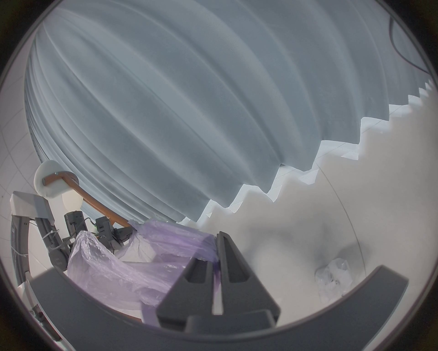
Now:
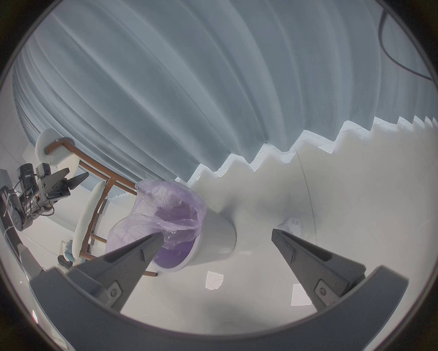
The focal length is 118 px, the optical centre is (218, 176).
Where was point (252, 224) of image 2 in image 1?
[280, 272]
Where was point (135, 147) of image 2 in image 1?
[139, 185]
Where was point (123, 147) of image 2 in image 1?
[127, 186]
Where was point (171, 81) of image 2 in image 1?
[166, 111]
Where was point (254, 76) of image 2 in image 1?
[253, 85]
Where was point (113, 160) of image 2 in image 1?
[119, 198]
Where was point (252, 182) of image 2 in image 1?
[274, 216]
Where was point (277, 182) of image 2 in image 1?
[305, 211]
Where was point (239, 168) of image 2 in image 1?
[255, 200]
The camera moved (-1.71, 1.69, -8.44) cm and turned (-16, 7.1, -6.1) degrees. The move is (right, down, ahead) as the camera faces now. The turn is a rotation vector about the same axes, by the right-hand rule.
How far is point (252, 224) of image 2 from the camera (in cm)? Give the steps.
Same point in image 1: (280, 272)
Lens distortion: too large to triangulate
Depth: about 38.9 cm
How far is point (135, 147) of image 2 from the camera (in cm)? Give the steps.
Same point in image 1: (139, 185)
Lens distortion: too large to triangulate
Depth: about 57.0 cm
